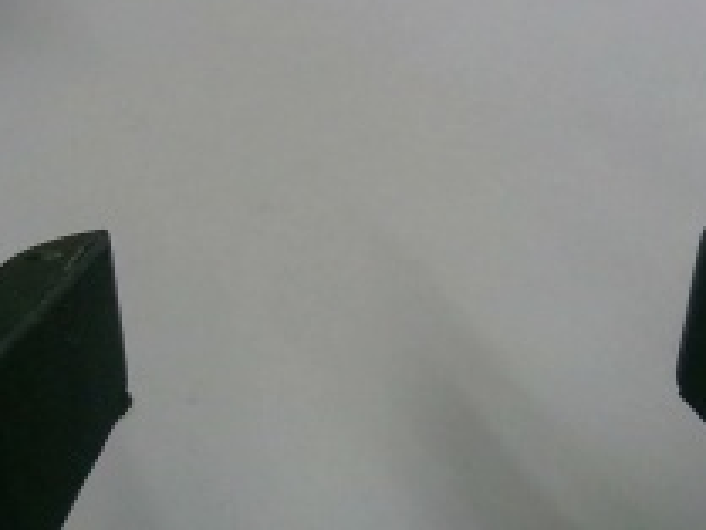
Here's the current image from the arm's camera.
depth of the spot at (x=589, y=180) 19.5 cm
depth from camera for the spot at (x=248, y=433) 17.3 cm
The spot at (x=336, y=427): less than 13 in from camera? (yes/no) yes
